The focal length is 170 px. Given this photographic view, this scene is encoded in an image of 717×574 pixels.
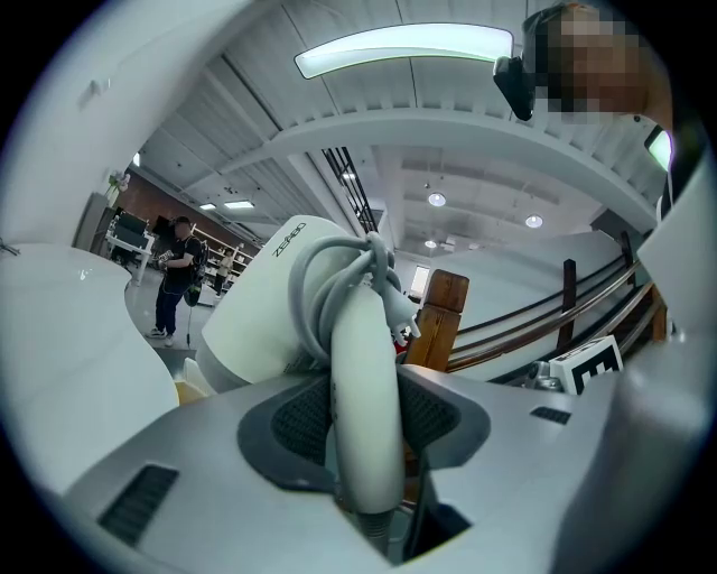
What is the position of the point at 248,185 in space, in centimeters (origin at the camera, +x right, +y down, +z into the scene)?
(-213.7, -197.0, 266.7)

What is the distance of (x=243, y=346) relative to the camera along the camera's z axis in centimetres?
9.3

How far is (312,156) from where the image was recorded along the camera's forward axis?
1808mm

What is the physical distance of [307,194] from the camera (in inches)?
87.99

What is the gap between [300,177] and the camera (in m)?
1.89

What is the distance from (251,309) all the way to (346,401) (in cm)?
8.0

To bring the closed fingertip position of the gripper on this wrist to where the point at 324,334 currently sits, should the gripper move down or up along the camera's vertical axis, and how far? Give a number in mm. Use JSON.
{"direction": "up", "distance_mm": 24}

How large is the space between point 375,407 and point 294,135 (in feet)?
6.67

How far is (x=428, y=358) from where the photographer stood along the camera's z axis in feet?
1.96

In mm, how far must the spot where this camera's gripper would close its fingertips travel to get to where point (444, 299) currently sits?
616

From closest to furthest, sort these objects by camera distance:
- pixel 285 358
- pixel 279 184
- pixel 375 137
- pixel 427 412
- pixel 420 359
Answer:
pixel 427 412 → pixel 285 358 → pixel 420 359 → pixel 375 137 → pixel 279 184

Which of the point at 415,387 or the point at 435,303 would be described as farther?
the point at 435,303

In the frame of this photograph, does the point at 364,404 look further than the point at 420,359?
No

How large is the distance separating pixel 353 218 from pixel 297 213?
126.6cm

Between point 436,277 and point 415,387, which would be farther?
point 436,277

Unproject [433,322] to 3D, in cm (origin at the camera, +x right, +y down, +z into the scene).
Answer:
(28.8, 13.7, 61.8)

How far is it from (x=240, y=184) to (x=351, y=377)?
4.05m

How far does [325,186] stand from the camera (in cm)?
227.2

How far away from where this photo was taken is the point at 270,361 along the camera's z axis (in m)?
0.09

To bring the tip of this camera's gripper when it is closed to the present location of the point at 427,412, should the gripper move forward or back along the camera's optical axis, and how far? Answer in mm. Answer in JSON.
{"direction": "back", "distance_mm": 40}

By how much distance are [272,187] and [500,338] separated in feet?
13.65

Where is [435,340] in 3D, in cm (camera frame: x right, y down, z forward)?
(29.5, 20.6, 60.5)

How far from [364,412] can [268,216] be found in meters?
4.72

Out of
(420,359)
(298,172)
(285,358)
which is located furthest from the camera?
(298,172)

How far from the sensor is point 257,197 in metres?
3.06

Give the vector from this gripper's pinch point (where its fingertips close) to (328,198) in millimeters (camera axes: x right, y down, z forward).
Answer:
(-466, -1417, 2328)

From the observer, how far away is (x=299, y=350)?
0.10 meters
